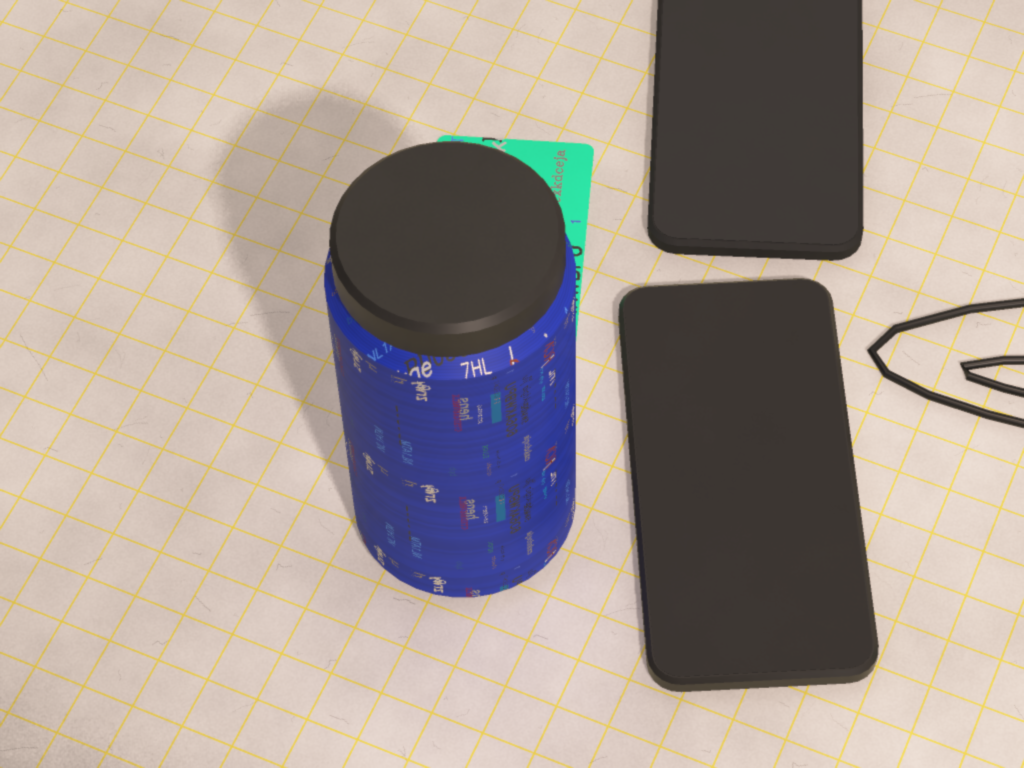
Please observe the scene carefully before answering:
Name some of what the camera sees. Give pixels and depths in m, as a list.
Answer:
- jar [455, 365]: 0.741 m

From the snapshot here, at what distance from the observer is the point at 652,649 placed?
2.737 ft

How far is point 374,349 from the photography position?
2.446 ft

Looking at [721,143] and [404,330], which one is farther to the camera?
[721,143]

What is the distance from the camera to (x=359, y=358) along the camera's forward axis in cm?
75.2

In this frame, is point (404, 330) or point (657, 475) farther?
point (657, 475)

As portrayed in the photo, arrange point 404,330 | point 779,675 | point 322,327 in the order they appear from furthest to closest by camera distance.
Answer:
point 322,327, point 779,675, point 404,330

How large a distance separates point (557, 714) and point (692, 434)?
103mm

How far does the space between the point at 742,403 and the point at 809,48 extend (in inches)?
5.80

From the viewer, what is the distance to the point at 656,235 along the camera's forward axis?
91.7cm

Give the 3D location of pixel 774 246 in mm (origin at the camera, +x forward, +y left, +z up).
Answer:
(914, -87, 45)

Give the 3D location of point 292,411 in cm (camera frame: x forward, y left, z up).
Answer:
(89.1, 7.1, -0.9)

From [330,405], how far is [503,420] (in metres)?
0.139

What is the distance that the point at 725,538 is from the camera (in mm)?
854

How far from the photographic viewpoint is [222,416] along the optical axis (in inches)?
35.08

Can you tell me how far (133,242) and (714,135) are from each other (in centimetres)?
19.9

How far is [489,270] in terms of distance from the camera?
0.737 metres

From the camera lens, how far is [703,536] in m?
0.855
